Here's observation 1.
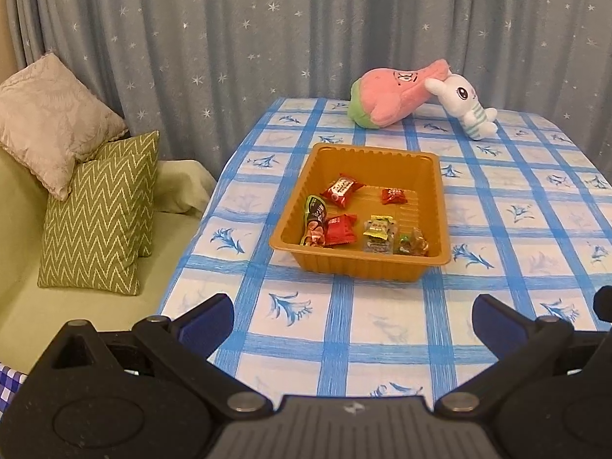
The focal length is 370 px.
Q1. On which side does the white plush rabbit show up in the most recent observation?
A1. right

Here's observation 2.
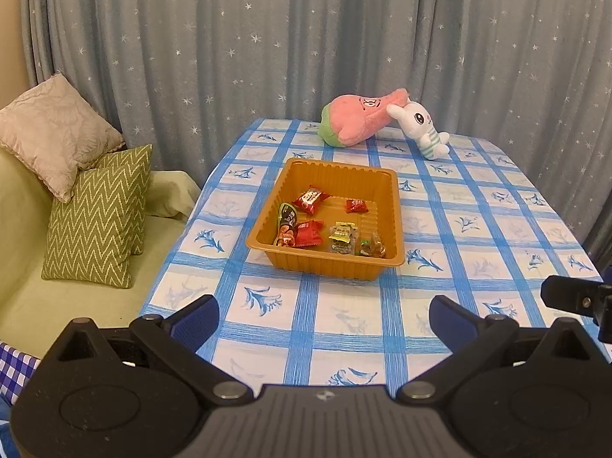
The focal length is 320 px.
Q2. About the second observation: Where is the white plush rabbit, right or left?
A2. right

